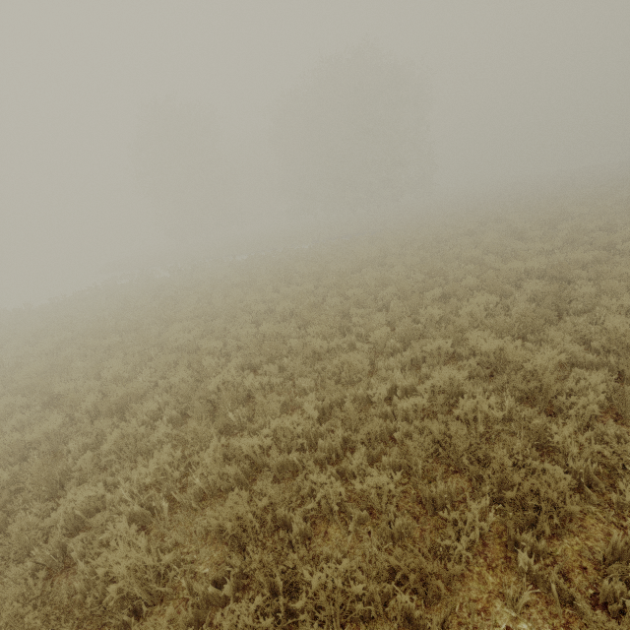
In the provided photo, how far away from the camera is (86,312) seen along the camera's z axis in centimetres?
1661

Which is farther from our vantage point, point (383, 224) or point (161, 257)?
point (161, 257)

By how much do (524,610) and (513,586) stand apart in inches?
7.3

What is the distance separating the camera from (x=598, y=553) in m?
2.92

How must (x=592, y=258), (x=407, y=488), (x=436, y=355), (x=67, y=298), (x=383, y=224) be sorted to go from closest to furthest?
1. (x=407, y=488)
2. (x=436, y=355)
3. (x=592, y=258)
4. (x=67, y=298)
5. (x=383, y=224)

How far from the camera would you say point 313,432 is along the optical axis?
16.4ft

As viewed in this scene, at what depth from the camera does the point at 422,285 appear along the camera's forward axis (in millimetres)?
10141

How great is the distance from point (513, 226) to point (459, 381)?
1322 centimetres

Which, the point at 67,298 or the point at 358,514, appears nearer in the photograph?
the point at 358,514

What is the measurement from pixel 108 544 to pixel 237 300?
9.50 metres

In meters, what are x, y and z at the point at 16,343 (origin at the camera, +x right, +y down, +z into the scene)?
(-12.03, 1.13, 12.68)

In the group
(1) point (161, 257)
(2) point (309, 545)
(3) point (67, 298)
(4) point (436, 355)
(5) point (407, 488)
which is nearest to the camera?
(2) point (309, 545)

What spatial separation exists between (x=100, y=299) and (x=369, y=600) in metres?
19.6

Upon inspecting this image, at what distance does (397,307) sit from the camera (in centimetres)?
829

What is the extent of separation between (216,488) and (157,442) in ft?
5.39

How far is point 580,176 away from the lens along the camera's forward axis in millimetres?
33312

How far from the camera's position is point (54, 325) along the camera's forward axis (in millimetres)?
13664

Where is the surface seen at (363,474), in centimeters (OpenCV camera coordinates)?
(66, 218, 430)

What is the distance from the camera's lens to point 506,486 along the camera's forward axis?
3549 millimetres

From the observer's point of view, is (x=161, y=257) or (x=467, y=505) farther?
(x=161, y=257)

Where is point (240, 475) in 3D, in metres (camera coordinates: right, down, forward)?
(-1.06, 2.30, 4.50)
